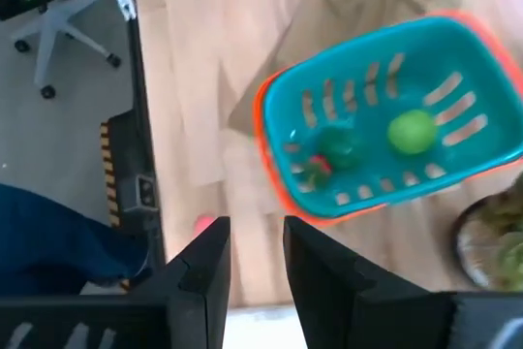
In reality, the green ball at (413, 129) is 5 cm wide.
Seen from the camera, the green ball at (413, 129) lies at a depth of 33 cm.
